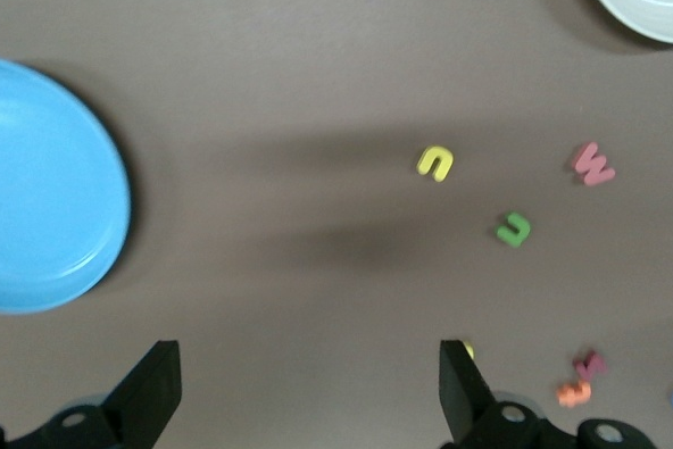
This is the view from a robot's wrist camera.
How far do the arm's fingertips sit from the blue plate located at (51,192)?
A. 20.0cm
B. 14.0cm
C. 9.8cm
D. 28.6cm
D
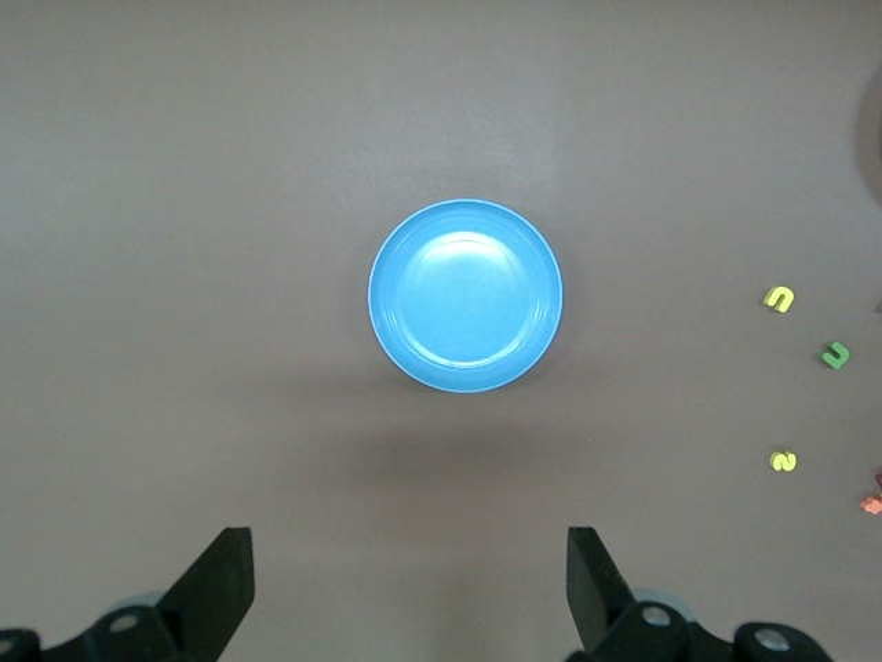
How far do the arm's fingertips sit from the blue plate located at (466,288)?
A. 41.3cm
B. 81.4cm
A
